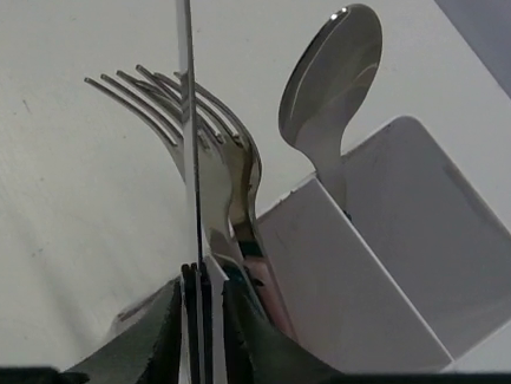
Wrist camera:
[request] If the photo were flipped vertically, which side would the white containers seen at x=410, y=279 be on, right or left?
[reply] right
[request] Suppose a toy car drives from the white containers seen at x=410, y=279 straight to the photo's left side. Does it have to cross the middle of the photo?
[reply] yes
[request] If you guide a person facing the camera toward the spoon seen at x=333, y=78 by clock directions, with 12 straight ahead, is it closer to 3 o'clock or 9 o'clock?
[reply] 9 o'clock
